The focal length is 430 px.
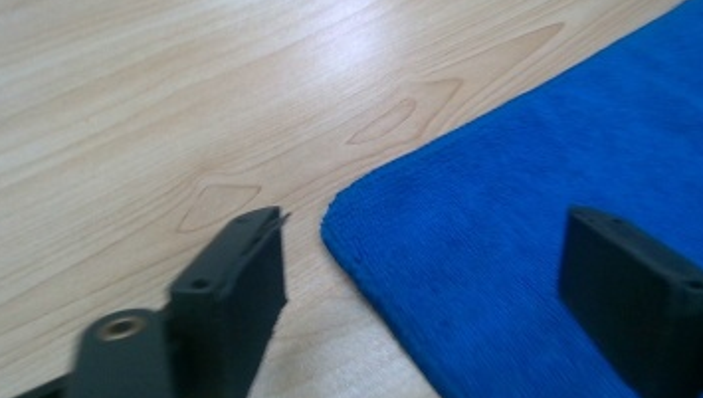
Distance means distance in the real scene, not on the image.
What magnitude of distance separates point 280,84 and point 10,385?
0.442ft

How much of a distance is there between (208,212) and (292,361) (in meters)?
0.060

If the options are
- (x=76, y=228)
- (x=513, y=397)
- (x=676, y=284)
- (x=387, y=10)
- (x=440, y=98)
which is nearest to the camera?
(x=676, y=284)

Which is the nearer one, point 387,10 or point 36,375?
point 36,375

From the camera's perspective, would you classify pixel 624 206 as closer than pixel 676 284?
No

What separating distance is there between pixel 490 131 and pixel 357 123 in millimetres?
53

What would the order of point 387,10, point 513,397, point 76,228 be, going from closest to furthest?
point 513,397 → point 76,228 → point 387,10

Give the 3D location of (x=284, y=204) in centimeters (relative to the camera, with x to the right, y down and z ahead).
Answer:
(-2.3, 0.2, 15.3)

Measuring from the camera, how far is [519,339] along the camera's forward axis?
0.124 meters

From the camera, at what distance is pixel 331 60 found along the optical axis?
195 millimetres

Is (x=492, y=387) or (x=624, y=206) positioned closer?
(x=492, y=387)

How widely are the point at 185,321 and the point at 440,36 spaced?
0.596ft

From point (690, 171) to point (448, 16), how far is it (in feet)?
0.419

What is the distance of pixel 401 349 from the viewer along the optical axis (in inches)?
4.90

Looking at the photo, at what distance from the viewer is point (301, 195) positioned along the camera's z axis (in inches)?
6.11

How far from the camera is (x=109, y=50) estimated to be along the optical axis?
19.9cm

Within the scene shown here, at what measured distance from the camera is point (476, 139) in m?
0.166

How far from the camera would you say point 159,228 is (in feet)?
0.485

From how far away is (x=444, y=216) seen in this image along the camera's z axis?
0.147 meters

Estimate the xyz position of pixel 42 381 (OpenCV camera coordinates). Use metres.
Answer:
(-0.085, 0.050, 0.121)

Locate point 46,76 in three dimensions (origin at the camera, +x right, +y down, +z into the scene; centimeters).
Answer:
(-12.8, -5.2, 18.9)

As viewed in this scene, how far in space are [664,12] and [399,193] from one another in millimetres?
188

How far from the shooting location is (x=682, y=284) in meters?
0.063
